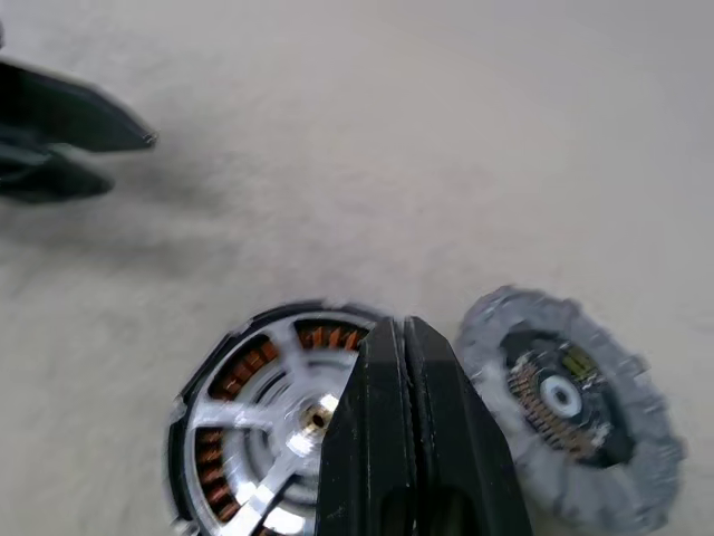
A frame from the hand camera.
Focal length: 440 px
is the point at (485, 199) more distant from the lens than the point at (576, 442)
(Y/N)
Y
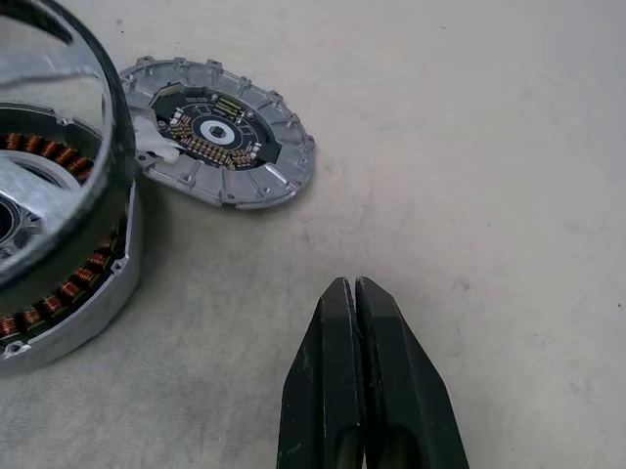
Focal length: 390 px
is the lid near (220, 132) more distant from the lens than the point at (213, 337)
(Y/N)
Y
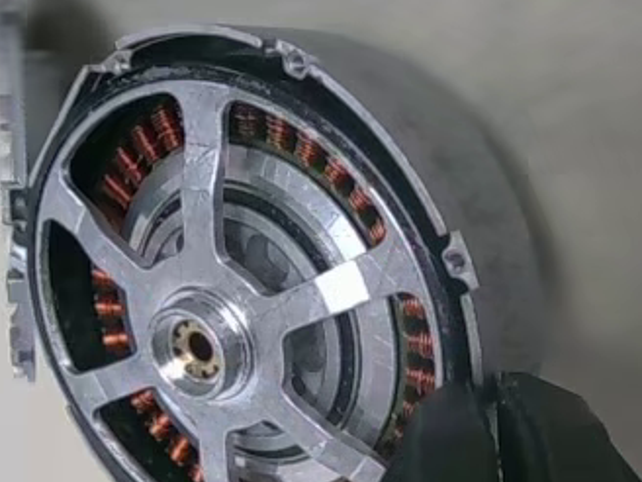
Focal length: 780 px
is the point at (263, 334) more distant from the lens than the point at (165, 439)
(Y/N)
N
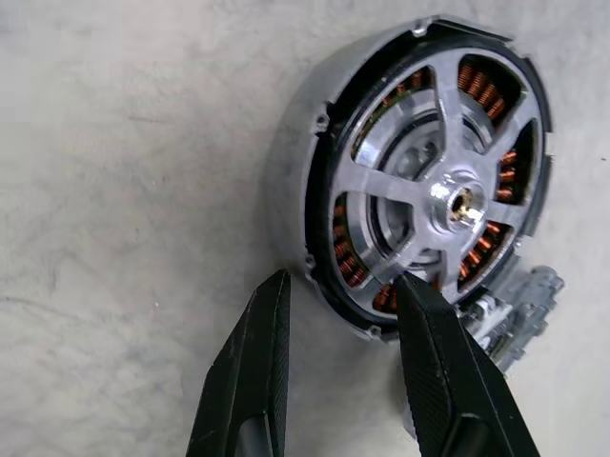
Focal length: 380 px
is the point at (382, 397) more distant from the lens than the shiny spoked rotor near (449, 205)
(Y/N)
Y
